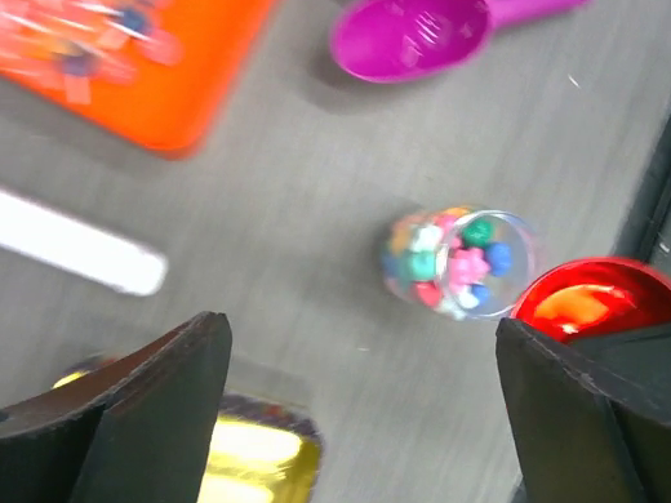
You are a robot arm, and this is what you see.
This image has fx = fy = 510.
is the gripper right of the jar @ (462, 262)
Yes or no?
No

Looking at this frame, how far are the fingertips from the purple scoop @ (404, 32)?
About 286 mm.

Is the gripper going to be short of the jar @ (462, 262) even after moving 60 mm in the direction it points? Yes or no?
Yes

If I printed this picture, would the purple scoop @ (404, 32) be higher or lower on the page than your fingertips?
Higher.

